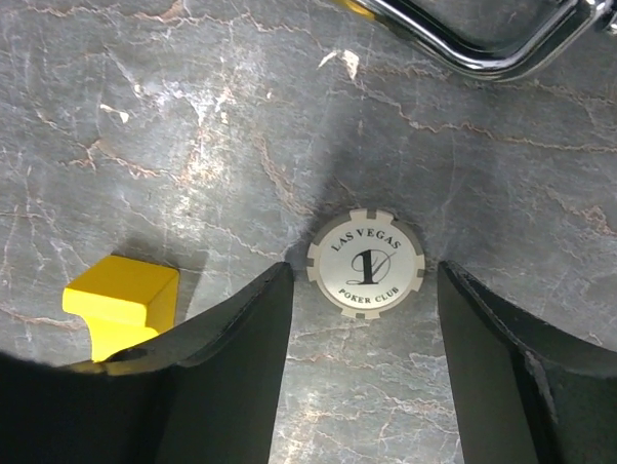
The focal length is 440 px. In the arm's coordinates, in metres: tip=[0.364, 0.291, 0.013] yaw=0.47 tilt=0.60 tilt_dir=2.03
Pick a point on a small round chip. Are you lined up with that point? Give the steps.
Small round chip: pixel (366, 258)
Where the gripper would land if it went straight down: (365, 269)
Gap right in the picture: about 0.000 m
Gap up in the picture: about 0.004 m
Picture right, in the arm's axes = (cos(yaw), sin(yaw)) = (cos(0.47), sin(0.47)) = (0.892, 0.453)
Picture up, in the arm's axes = (-sin(yaw), cos(yaw)) = (-0.453, 0.892)
Move = gap right * picture right + gap up * picture up = 0.000 * (0.892, 0.453) + 0.004 * (-0.453, 0.892) = (-0.002, 0.004) m
Target = tip + move = (0.364, 0.291) + (-0.002, 0.004) = (0.362, 0.295) m
Length of the move = sqrt((-0.002)^2 + 0.004^2) = 0.004 m
Lined up (within 0.02 m)? 0.004 < 0.02, so yes
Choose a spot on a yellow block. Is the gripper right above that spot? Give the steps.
Yellow block: pixel (122, 295)
Where the gripper would land if it went straight down: (365, 269)
Gap right in the picture: about -0.073 m
Gap up in the picture: about -0.001 m
Picture right, in the arm's axes = (cos(yaw), sin(yaw)) = (cos(0.47), sin(0.47)) = (0.892, 0.453)
Picture up, in the arm's axes = (-sin(yaw), cos(yaw)) = (-0.453, 0.892)
Move = gap right * picture right + gap up * picture up = -0.073 * (0.892, 0.453) + (-0.001) * (-0.453, 0.892) = (-0.065, -0.034) m
Target = tip + move = (0.364, 0.291) + (-0.065, -0.034) = (0.299, 0.257) m
Length of the move = sqrt((-0.065)^2 + (-0.034)^2) = 0.073 m
Lined up (within 0.02 m)? 0.073 >= 0.02, so no
